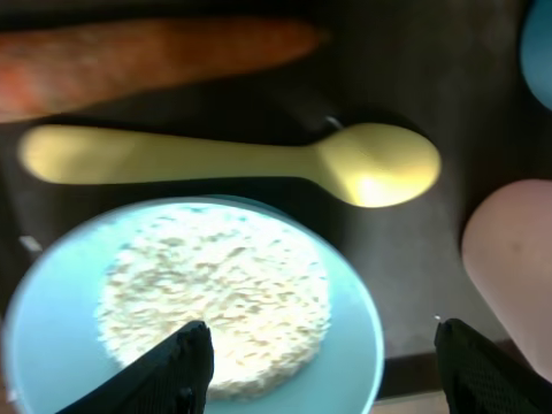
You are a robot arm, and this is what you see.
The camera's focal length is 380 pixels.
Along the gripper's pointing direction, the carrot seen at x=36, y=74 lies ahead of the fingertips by 5 centimetres.
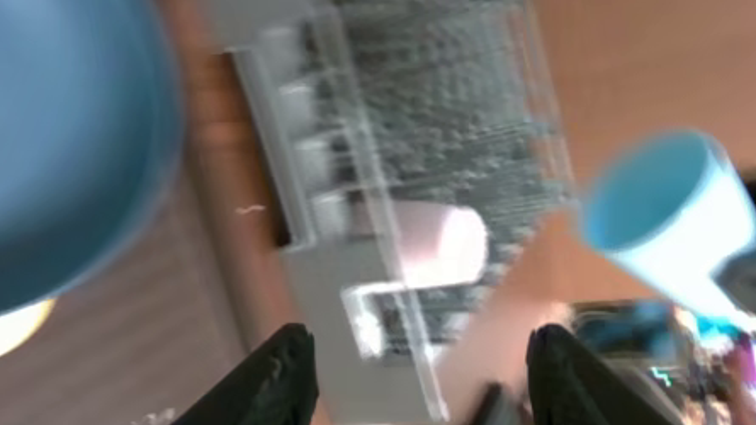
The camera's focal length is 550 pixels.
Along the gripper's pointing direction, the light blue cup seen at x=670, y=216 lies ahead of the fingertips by 16 centimetres.
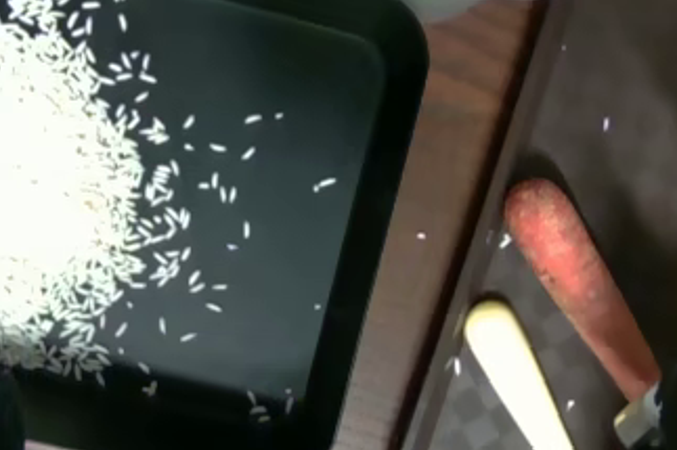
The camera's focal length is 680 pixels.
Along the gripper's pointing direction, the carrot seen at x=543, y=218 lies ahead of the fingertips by 16 centimetres.
